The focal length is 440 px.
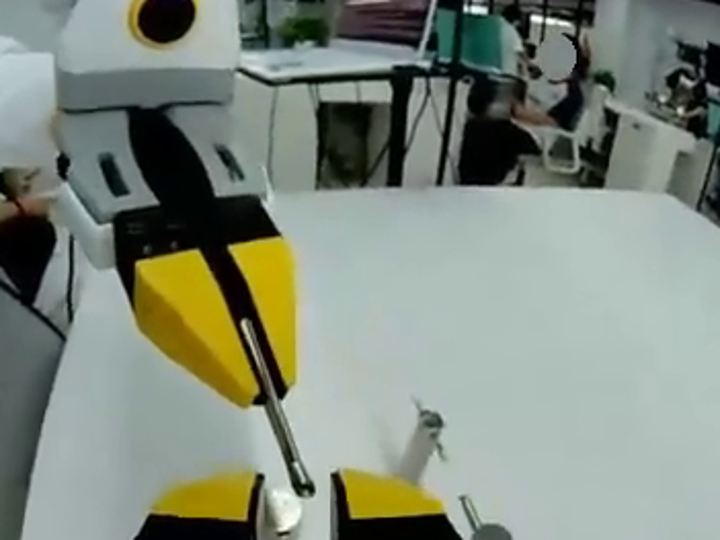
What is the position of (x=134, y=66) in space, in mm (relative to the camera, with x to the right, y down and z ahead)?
(-80, -77, 134)

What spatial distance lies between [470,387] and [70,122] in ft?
0.98

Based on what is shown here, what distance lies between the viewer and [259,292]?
0.12 meters

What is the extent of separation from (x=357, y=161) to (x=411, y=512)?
2588mm

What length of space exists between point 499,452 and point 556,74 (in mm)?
2485

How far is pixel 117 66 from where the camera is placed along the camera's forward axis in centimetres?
13.0

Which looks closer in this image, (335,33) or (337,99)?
(335,33)

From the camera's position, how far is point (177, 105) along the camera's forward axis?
16.3 centimetres

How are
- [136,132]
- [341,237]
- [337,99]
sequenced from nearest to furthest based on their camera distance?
[136,132], [341,237], [337,99]

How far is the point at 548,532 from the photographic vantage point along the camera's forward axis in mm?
208

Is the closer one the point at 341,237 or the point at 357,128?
the point at 341,237

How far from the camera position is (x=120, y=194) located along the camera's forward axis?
12.7 centimetres

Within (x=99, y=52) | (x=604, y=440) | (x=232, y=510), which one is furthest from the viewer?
(x=604, y=440)

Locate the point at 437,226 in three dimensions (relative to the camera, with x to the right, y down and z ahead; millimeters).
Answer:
(99, -54, 541)

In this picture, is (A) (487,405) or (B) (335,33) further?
(B) (335,33)

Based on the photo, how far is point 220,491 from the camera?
8.9cm

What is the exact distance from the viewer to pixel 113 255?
12.1cm

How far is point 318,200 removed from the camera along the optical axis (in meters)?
0.58

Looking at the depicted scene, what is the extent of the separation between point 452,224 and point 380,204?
0.329 feet

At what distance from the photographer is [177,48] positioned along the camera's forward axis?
0.14 m

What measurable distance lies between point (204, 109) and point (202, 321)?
0.348 feet

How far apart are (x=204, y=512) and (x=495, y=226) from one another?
21.17 inches

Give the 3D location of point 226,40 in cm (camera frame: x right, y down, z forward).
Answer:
(-4.9, -9.2, 15.0)
